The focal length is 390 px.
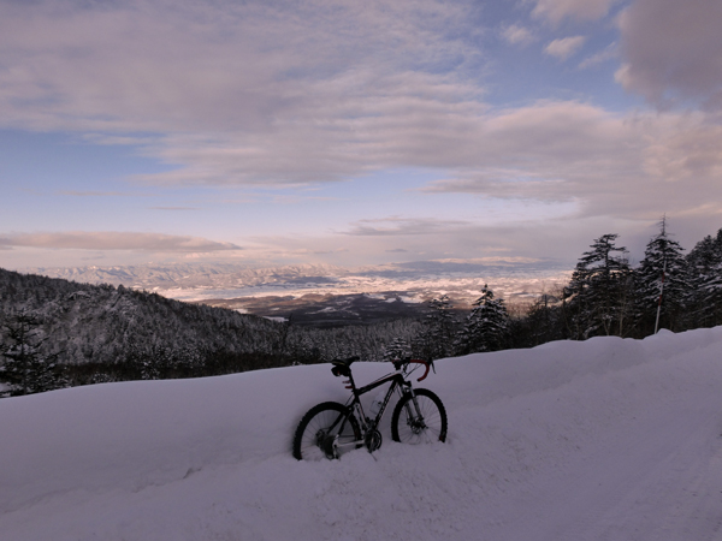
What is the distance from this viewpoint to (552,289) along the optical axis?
4838cm

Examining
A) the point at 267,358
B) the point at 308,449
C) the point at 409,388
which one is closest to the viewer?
the point at 308,449

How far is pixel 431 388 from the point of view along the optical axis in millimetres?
6125

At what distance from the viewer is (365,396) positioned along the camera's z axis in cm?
534

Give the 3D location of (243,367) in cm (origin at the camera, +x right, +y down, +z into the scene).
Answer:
(-1676, 1384, 5559)

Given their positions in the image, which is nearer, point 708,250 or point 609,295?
point 609,295

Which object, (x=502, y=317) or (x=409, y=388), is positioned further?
(x=502, y=317)

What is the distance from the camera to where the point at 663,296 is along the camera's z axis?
36.1 m

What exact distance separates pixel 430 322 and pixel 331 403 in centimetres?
3692

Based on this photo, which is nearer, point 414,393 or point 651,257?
point 414,393

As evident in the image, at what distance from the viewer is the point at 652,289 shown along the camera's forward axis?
120 ft

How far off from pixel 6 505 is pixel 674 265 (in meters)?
47.5

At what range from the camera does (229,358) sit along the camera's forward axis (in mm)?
68188

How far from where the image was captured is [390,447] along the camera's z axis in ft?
16.9

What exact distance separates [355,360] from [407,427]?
3.85ft

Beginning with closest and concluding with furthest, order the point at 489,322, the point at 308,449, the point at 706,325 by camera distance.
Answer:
the point at 308,449, the point at 489,322, the point at 706,325

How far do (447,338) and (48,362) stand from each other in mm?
32007

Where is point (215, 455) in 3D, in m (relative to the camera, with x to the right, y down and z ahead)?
(-1.47, 1.87, 3.94)

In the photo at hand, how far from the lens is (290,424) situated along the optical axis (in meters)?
4.46

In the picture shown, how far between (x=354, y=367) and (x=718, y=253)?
204 ft

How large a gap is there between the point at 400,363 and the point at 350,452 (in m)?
1.38

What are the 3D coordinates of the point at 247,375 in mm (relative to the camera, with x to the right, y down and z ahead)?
(-1408, 1304, 4820)

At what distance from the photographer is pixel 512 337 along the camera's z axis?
3619 centimetres
